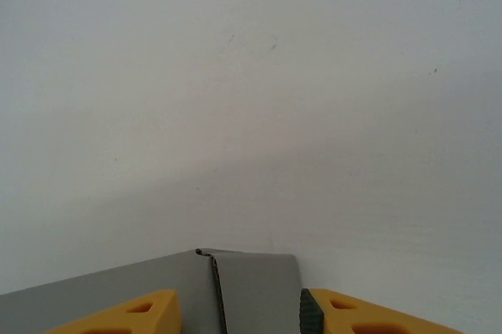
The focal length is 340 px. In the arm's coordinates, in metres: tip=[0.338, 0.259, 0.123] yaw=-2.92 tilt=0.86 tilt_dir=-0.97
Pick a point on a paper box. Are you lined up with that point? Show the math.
Paper box: at (254, 310)
Going straight down, the gripper lands at: (322, 301)
Offset right in the image ≈ -0.012 m
Offset up in the image ≈ -0.002 m
Image right, in the arm's axes = (cos(yaw), sin(yaw)) = (cos(-2.92), sin(-2.92)) = (-0.976, -0.220)
Image up, in the arm's axes = (-sin(yaw), cos(yaw)) = (0.220, -0.976)
Move = offset right * image right + offset up * image up = -0.012 * (-0.976, -0.220) + (-0.002) * (0.220, -0.976) = (0.011, 0.005) m
Target = tip + move = (0.338, 0.259) + (0.011, 0.005) = (0.349, 0.264) m
Distance to move = sqrt(0.011^2 + 0.005^2) = 0.012 m
Lined up (within 0.02 m)? 0.012 < 0.02, so yes
